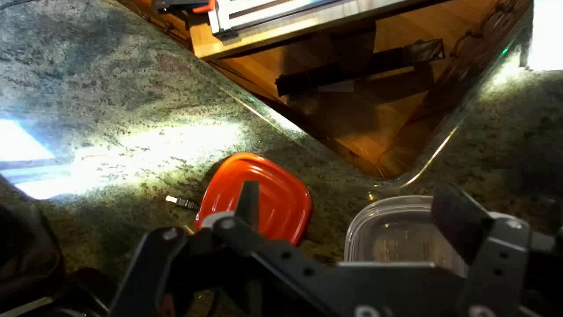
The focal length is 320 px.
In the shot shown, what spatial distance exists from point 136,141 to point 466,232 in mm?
516

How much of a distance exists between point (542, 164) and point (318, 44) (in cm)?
105.7

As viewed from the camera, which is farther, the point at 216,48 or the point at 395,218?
the point at 216,48

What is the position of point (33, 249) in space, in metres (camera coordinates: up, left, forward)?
(-0.156, 0.436, 0.563)

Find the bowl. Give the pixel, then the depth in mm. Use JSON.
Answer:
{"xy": [387, 238], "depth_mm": 358}

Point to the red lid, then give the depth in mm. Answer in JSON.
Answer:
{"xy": [281, 198], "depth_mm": 470}

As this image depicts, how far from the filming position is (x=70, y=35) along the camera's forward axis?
552 mm

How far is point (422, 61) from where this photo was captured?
1164 millimetres

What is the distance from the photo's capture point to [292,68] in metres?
1.35

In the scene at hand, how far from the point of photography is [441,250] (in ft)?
1.14

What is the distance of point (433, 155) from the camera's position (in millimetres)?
429

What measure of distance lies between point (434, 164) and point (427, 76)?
92.9 cm

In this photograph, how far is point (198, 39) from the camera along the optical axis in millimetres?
616

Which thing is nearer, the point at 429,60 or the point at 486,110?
the point at 486,110

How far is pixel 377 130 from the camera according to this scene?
128.4 cm

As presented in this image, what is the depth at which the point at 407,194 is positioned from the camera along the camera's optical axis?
43.7 centimetres

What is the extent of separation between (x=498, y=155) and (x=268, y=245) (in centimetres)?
41.7

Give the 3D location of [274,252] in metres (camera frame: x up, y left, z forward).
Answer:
(-0.027, 0.003, 0.093)

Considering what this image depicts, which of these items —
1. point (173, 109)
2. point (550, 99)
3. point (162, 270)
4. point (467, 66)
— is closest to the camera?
point (162, 270)
